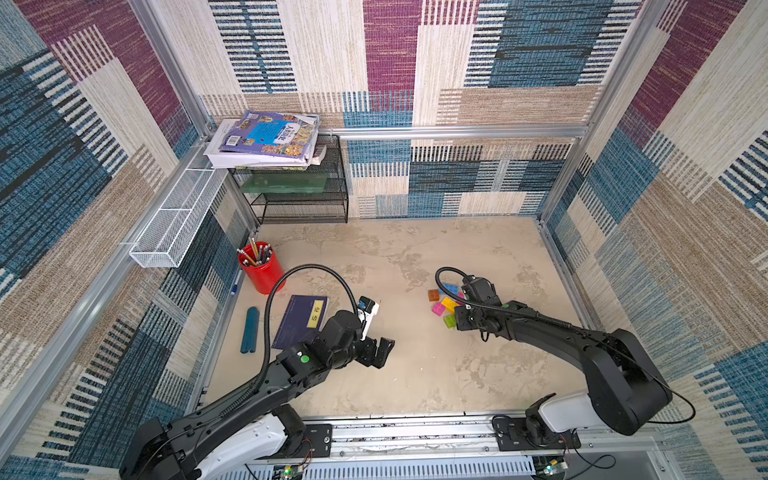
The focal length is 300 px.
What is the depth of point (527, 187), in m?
1.171
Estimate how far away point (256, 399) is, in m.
0.487
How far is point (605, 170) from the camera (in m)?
0.923
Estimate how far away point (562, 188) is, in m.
1.142
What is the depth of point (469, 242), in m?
1.175
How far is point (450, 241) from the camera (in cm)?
116.5
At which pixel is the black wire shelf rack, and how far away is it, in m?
(318, 191), 0.962 m
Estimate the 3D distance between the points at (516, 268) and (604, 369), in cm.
66.3
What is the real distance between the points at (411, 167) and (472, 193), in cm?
27.5
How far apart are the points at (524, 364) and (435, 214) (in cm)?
65.4
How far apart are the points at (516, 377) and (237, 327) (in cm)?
84.5
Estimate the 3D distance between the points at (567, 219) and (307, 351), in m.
1.034
